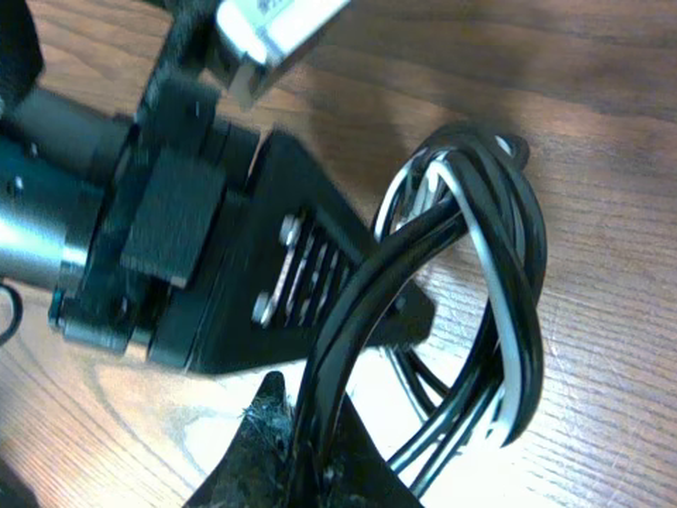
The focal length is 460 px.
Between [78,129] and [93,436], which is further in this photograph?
[93,436]

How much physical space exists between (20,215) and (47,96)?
0.035 metres

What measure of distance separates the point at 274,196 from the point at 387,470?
0.073 meters

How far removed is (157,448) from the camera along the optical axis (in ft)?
1.045

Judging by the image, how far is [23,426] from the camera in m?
0.390

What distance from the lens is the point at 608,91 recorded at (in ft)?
0.636

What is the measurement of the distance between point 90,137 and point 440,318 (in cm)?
17.4

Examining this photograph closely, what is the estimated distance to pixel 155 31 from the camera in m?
0.285

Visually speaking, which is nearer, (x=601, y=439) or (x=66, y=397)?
(x=601, y=439)

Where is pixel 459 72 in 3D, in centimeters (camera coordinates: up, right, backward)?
(8.3, 5.5, -21.6)

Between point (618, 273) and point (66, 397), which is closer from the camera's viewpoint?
point (618, 273)

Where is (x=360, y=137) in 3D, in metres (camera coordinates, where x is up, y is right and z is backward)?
(0.060, 0.011, -0.237)

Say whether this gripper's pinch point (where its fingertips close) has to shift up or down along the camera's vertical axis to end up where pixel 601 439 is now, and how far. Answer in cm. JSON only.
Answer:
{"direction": "down", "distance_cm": 4.5}

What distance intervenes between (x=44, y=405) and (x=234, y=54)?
380 millimetres

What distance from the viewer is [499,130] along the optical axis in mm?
211

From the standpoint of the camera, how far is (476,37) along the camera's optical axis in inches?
8.32

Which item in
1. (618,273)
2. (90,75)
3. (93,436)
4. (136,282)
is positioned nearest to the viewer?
(136,282)

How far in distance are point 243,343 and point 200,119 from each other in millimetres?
55

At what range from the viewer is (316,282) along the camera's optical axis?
0.129 m

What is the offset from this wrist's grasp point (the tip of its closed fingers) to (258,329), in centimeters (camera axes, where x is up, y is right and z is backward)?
(1.5, -1.0, -2.1)

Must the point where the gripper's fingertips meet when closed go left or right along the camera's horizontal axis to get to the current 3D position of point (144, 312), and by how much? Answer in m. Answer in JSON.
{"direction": "left", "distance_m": 0.032}

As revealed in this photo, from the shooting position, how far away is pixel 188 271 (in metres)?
0.098

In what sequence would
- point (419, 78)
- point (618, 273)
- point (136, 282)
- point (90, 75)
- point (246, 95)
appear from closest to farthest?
point (136, 282) → point (246, 95) → point (618, 273) → point (419, 78) → point (90, 75)

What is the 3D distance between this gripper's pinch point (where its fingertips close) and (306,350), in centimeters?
3.4

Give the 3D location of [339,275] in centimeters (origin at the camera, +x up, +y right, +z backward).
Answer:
(-0.6, 0.0, -13.5)

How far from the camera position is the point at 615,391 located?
203 mm

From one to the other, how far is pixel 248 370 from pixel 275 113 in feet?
0.584
